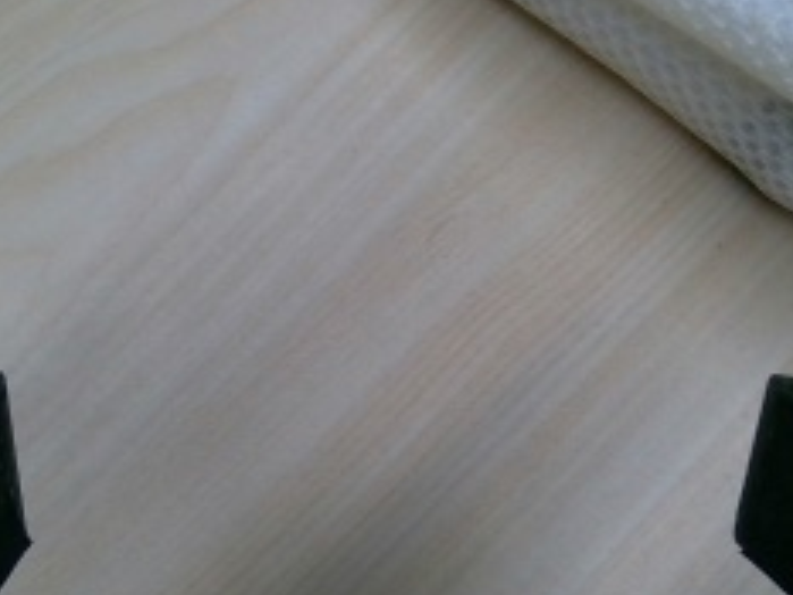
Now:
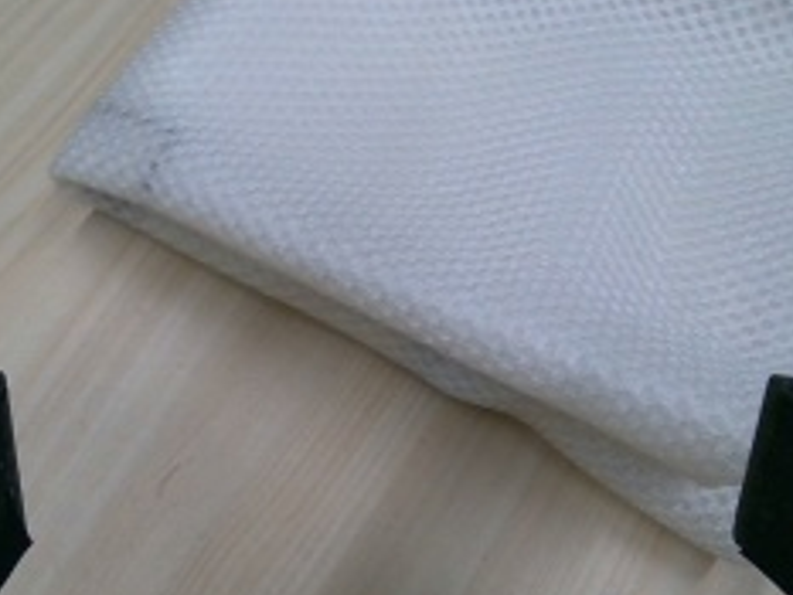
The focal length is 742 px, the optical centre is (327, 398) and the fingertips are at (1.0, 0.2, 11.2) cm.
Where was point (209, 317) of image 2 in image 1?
[508, 67]
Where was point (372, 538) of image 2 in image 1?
[653, 335]
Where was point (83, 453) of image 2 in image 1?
[353, 181]
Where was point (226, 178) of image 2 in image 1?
out of view
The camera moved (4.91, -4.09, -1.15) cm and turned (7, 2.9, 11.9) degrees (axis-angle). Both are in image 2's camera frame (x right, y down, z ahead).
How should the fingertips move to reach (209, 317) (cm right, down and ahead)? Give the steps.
In image 1: (508, 67)
Lens distortion: small
With the camera's turn undone = (508, 67) rotated by (-7, -2.9, -11.9) degrees = (403, 148)
Shift in x = 403 − 209 = 194 px
Pixels from centre = 403 − 327 = 76 px
Depth = (focal length × move right − pixels from centre × move ahead) / shift = (742 × 4.91 − 76 × (-1.15)) / 194 = (3643.22 − (-87.4)) / 194 = 3730.62 / 194 = 19.2 cm
Right of the camera = (x − centre x) × depth / focal length = (209 − 327) × 19.2 / 742 = -3.1 cm
Down from the camera = (y − centre y) × depth / focal length = (317 − 398) × 19.2 / 742 = -2.1 cm
From the fingertips = (right, down, depth) − fingertips = (-3.1, -2.1, 19.2) − (1.0, 0.2, 11.2) = (-4.1, -2.3, 8.0) cm
If I closed now, would that point be between the fingertips? no
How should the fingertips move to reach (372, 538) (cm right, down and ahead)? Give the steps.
In image 1: (653, 335)
Lens distortion: small
With the camera's turn undone = (653, 335) rotated by (-7, -2.9, -11.9) degrees = (597, 365)
Shift in x = 597 − 372 = 225 px
Pixels from centre = 597 − 327 = 270 px
Depth = (focal length × move right − pixels from centre × move ahead) / shift = (742 × 4.91 − 270 × (-1.15)) / 225 = (3643.22 − (-310.5)) / 225 = 3953.72 / 225 = 17.6 cm
Right of the camera = (x − centre x) × depth / focal length = (372 − 327) × 17.6 / 742 = 1.1 cm
Down from the camera = (y − centre y) × depth / focal length = (538 − 398) × 17.6 / 742 = 3.3 cm
From the fingertips = (right, down, depth) − fingertips = (1.1, 3.3, 17.6) − (1.0, 0.2, 11.2) = (0.1, 3.1, 6.4) cm
If I closed now, would that point be between the fingertips? no
